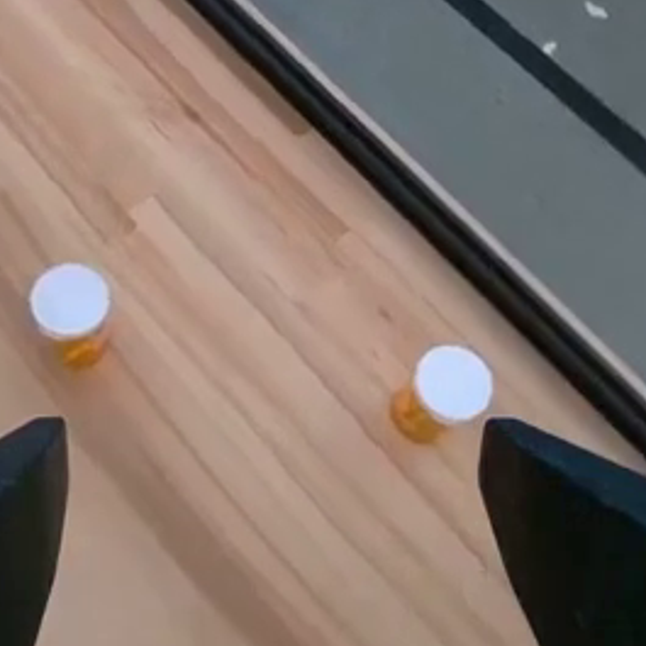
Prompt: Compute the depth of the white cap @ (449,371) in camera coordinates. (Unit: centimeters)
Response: ~45.4 cm

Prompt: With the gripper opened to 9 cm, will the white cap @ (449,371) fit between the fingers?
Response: Yes

